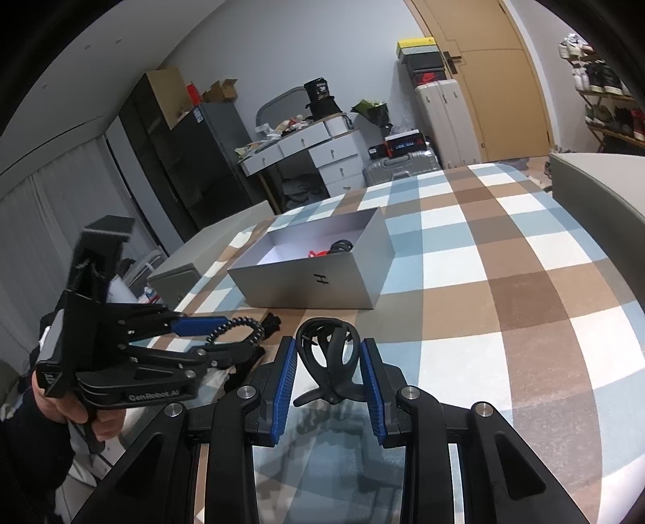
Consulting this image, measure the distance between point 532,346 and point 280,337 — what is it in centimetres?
23.1

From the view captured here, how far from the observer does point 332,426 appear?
0.493 ft

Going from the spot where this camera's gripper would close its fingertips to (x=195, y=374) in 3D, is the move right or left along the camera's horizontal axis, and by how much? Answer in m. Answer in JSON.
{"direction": "left", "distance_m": 0.087}

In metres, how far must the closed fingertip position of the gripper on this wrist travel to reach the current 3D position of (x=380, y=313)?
0.105

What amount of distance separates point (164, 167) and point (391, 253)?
2807 millimetres

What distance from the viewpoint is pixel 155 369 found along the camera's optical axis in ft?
0.416

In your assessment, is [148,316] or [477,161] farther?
[477,161]

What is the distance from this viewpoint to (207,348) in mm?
166

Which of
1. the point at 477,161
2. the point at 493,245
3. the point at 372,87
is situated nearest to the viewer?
the point at 493,245

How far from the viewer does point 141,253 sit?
8.633ft

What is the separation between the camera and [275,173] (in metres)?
2.207

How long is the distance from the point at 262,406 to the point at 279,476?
0.352 ft

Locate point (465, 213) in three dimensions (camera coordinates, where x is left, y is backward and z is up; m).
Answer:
(-0.192, -0.305, 0.095)

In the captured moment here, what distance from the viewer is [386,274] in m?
0.265

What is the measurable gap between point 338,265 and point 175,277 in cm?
61.1

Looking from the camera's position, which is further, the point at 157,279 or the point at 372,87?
the point at 372,87

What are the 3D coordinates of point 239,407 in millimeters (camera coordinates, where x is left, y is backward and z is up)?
(29, -69, -41)

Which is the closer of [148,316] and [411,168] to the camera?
[148,316]

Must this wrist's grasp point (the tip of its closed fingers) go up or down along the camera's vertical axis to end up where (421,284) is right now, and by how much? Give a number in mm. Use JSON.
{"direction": "up", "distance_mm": 32}

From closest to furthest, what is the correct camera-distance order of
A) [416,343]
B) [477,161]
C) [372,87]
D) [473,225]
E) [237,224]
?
1. [416,343]
2. [473,225]
3. [237,224]
4. [477,161]
5. [372,87]

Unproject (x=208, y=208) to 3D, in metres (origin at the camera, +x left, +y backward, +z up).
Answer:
(1.213, -2.214, 0.716)

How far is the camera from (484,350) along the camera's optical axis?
0.479 ft

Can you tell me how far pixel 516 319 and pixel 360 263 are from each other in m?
0.140

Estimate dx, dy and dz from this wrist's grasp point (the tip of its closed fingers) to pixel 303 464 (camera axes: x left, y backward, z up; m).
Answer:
(0.018, -0.002, -0.086)

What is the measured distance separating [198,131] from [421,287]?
2298mm

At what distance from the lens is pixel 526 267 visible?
182 millimetres

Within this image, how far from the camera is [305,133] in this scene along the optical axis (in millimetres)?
1540
